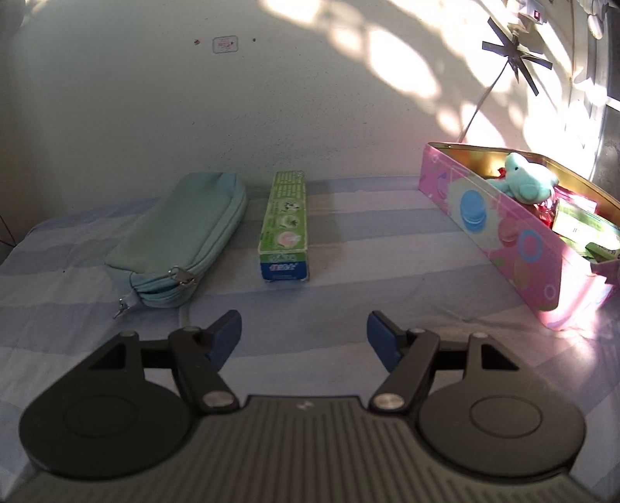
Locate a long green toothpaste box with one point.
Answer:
[286,226]

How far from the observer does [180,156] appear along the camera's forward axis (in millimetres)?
390

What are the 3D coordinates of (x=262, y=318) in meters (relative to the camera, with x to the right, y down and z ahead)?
(-0.031, 0.051, 0.213)

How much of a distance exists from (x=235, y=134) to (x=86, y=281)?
11.00 inches

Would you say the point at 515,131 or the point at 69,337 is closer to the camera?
the point at 69,337

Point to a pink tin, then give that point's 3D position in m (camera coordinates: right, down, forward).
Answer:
(503, 232), at (0.193, -0.017, 0.231)

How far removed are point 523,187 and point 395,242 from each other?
0.647 ft

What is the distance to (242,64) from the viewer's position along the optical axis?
329 millimetres

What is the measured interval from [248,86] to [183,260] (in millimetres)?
263

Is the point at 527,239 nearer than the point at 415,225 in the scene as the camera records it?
Yes

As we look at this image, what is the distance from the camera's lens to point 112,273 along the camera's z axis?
8.09 inches

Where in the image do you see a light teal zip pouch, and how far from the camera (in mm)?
(182,240), 259 mm

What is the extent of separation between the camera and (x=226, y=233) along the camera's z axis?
0.889 ft

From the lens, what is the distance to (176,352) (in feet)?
0.265

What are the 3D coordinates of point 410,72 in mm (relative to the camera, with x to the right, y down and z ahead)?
(164, -272, 362)

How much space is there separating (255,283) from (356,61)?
33.6cm

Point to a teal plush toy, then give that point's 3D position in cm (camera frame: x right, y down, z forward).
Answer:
(520,180), at (28.1, -8.9, 28.8)

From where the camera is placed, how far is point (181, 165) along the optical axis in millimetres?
397

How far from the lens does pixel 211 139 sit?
385mm

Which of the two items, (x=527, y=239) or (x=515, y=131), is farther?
(x=515, y=131)

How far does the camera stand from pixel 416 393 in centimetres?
6.3
